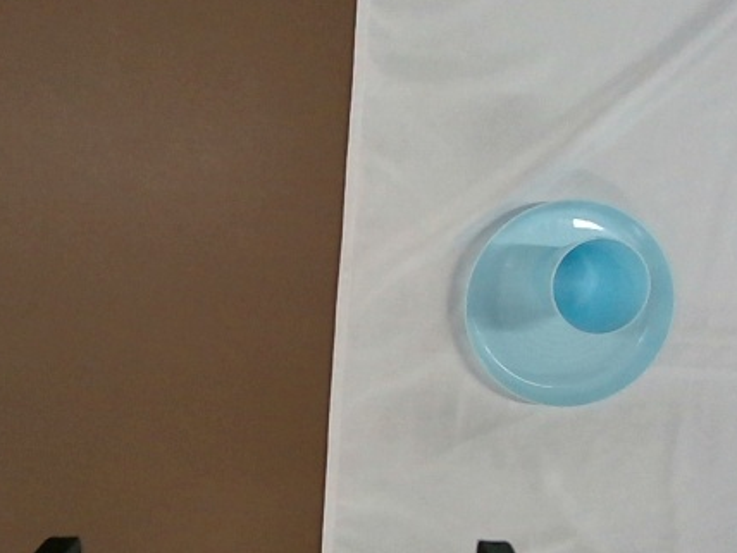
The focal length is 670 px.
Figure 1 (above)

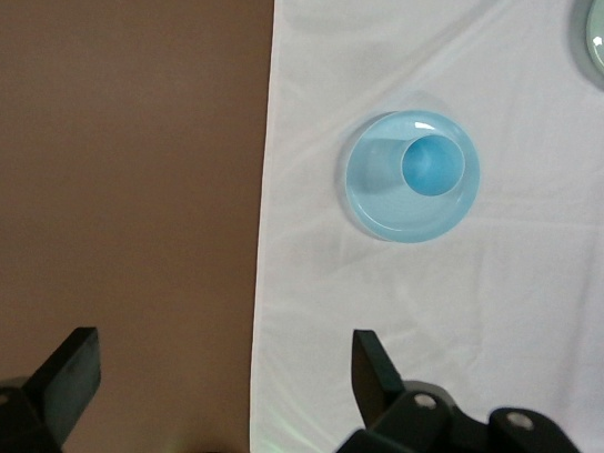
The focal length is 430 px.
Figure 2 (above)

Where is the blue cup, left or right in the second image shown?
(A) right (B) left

(A)

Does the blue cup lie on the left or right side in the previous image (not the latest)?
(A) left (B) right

(B)

